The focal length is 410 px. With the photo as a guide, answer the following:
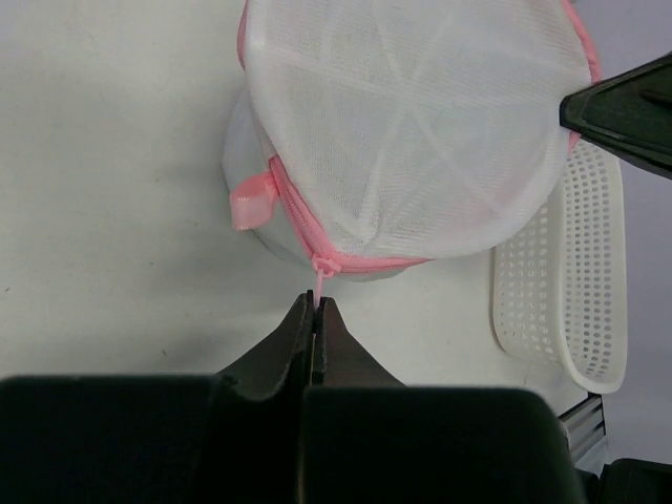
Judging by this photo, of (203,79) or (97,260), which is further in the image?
(203,79)

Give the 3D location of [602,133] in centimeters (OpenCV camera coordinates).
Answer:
(12.6, -5.7, 19.1)

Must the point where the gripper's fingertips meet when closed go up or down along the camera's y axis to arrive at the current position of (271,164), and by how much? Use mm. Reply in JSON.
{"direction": "up", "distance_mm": 47}

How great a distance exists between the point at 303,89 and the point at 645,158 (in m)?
0.176

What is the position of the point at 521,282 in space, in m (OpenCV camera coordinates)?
(0.204, 0.031, 0.448)

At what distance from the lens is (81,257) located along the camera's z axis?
20.6 cm

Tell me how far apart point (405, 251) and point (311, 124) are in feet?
0.181

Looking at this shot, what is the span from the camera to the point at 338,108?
14.2 cm

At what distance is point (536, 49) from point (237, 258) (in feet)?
0.652

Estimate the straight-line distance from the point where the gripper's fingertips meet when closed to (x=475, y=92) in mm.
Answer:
110

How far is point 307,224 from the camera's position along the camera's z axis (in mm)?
136

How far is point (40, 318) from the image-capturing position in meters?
0.193

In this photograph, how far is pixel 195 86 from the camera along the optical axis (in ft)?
0.840

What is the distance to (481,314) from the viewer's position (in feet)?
1.527

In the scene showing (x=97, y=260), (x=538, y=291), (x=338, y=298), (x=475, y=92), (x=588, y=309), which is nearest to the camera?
(x=475, y=92)

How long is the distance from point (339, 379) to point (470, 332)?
0.404 meters

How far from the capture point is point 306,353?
0.092 m

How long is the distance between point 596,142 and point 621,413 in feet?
2.239

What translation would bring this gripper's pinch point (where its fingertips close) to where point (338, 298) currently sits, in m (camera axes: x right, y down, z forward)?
(0.009, 0.017, 0.172)

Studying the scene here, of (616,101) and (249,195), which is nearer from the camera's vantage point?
(249,195)

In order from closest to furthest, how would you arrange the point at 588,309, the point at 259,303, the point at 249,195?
the point at 249,195
the point at 259,303
the point at 588,309

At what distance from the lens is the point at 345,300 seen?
32.7 cm

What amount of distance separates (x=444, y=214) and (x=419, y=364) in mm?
256

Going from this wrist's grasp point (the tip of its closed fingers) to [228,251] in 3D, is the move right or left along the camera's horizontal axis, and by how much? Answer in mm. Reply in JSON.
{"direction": "left", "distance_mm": 61}

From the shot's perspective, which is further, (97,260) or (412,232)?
(97,260)

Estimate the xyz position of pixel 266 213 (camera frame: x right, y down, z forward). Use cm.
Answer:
(-2.3, -1.4, 13.7)

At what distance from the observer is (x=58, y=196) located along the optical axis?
20.2cm
